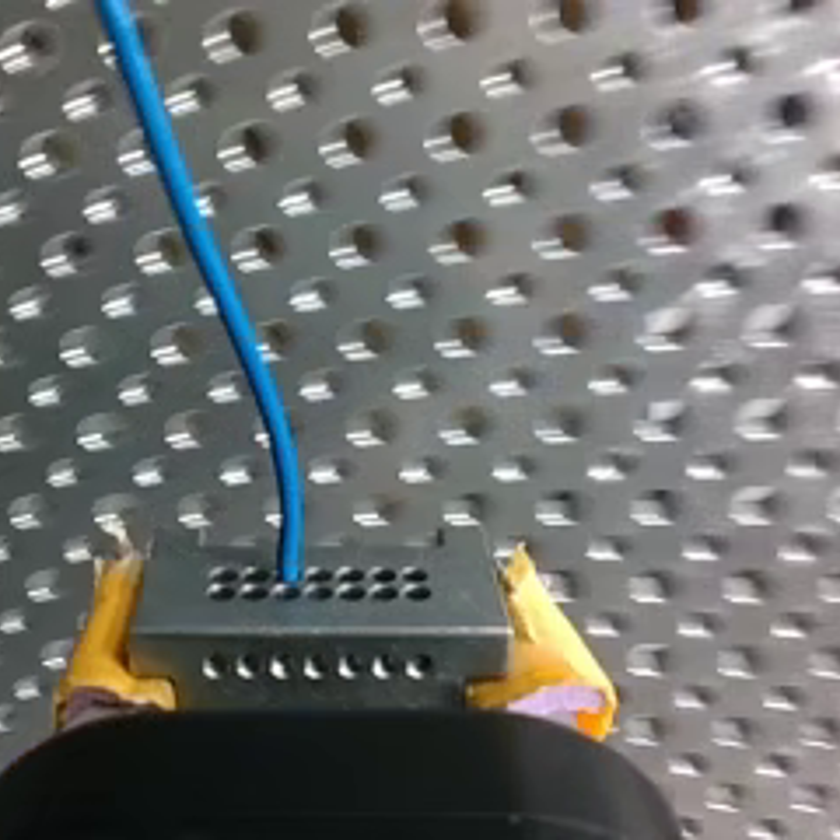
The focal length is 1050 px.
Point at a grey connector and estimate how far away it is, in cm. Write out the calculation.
Pixel: (327, 645)
Edges: (134, 620), (505, 616)
Apparent span = √((505 - 134)² + (620 - 616)²) = 371 px
True span ≈ 4.1 cm
Distance = focal length × true span / apparent span = 1050 × 4.1 / 371 = 11.6 cm
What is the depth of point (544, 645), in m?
0.118
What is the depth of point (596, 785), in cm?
7.9
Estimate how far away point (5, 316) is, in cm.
22.5
